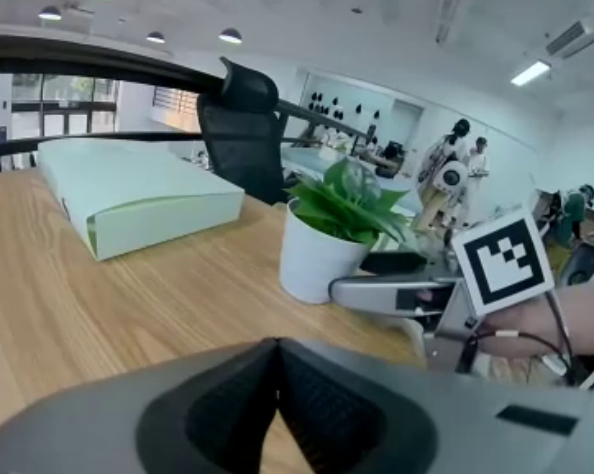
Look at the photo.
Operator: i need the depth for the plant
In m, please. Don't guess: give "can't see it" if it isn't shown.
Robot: about 0.259 m
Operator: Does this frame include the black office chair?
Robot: yes
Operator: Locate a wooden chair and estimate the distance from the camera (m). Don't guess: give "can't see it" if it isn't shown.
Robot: can't see it
